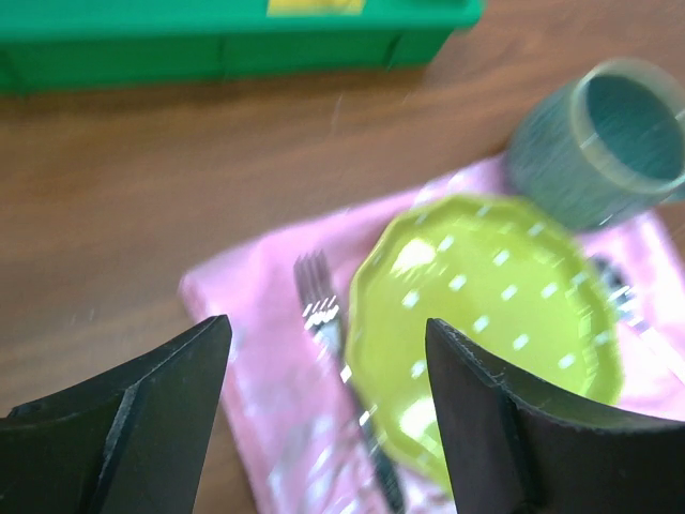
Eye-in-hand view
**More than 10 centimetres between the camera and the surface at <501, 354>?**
yes

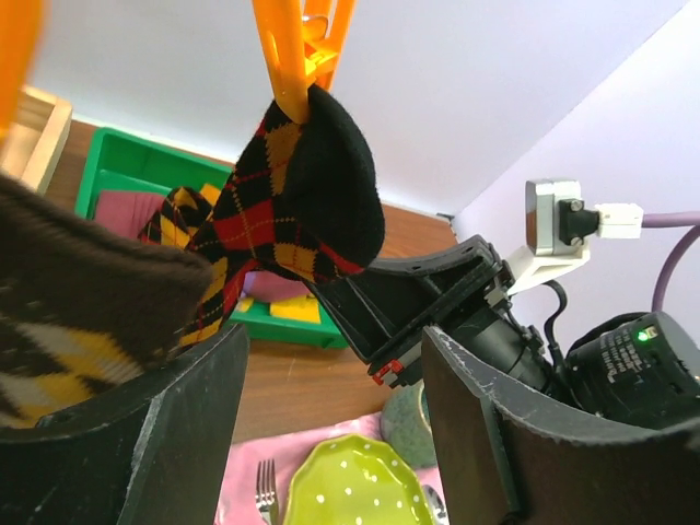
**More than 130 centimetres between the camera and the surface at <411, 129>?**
no

